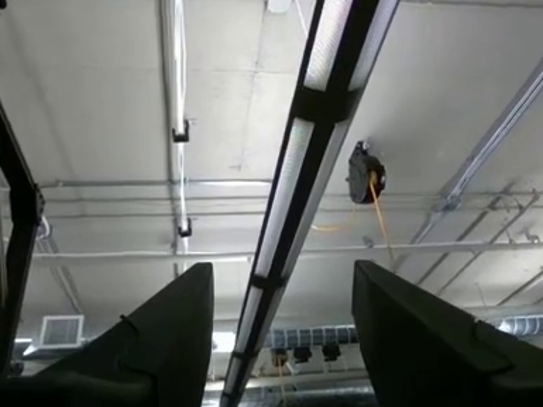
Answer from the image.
Compare point (298, 104) with point (45, 221): which one is closer to the camera?

point (298, 104)

Compare point (244, 231) with point (133, 69): which one is closer to the camera?

point (133, 69)

Compare point (478, 247) with point (229, 24): which one is closer to the camera?

point (229, 24)

